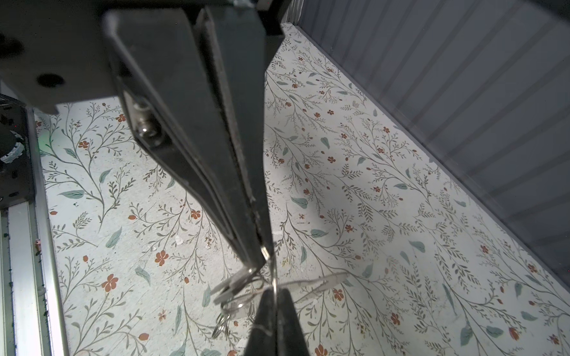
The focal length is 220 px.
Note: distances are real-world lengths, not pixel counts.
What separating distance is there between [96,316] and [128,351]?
58mm

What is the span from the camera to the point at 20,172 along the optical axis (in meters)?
0.315

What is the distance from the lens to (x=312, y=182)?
0.428 meters

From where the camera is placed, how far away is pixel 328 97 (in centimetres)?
57.8

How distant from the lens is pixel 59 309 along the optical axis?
25.4 cm

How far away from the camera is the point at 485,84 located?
446 mm

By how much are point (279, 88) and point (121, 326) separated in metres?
0.520

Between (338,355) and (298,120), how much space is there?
0.412 meters

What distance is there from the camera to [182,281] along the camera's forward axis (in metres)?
0.296

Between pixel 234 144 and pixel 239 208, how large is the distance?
20 mm

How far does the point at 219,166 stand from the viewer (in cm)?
6.8

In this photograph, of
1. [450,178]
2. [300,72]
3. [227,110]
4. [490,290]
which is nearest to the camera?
[227,110]

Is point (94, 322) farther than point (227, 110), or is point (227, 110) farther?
point (94, 322)

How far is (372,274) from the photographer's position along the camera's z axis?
360mm

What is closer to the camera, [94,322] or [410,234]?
[94,322]

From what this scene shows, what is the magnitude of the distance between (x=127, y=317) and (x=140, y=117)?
11.45 inches

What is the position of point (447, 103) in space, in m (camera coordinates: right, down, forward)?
(0.368, -0.160, 0.510)

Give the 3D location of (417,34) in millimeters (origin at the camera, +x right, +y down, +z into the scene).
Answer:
(303, -307, 508)

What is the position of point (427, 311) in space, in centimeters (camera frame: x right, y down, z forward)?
(22.1, 19.5, 34.8)

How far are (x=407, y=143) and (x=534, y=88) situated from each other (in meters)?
0.213

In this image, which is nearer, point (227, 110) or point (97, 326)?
point (227, 110)

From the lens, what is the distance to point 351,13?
0.618 meters

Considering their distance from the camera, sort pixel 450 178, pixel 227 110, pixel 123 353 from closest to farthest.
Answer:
pixel 227 110 < pixel 123 353 < pixel 450 178
